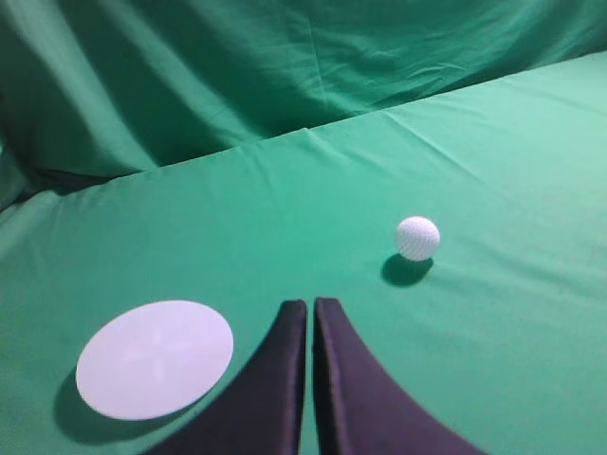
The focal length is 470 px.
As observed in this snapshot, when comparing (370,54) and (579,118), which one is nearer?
(579,118)

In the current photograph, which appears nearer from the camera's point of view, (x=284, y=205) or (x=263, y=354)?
(x=263, y=354)

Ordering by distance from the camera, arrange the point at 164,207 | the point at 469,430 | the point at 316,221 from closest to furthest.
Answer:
the point at 469,430, the point at 316,221, the point at 164,207

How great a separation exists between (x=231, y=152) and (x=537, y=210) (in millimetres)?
443

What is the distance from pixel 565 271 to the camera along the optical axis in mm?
387

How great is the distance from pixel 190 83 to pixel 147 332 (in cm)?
43.6

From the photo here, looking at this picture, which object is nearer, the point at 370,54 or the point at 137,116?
the point at 137,116

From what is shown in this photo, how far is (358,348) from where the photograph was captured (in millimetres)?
92

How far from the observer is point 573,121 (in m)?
0.626

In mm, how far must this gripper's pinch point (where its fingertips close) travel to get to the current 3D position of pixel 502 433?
221

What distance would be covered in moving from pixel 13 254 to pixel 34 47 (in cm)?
26.8

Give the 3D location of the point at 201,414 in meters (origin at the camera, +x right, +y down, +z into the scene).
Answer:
(-0.015, 0.030, 0.070)

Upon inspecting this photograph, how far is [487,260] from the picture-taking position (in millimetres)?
414

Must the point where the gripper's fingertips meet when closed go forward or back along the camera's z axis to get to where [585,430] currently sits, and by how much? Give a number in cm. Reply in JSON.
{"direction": "forward", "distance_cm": 15.2}

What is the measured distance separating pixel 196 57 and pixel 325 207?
33.0 cm

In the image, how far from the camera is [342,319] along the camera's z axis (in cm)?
10.4

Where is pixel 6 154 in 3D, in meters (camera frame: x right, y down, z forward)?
(-0.424, -0.082, 0.672)

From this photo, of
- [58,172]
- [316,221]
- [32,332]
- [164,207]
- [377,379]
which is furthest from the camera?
[58,172]

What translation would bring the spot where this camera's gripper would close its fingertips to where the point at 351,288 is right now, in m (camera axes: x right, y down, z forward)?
(0.040, 0.036, 0.292)

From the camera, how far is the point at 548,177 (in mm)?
517

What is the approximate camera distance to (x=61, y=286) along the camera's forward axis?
0.486 metres

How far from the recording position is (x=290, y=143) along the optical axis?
0.722 m

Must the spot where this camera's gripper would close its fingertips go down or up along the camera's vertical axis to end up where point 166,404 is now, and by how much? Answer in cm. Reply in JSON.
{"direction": "down", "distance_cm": 10.4}

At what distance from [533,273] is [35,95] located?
0.648m

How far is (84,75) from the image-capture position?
0.655 meters

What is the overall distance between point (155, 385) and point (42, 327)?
0.158 m

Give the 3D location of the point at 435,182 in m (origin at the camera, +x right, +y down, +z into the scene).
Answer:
(0.155, -0.034, 0.549)
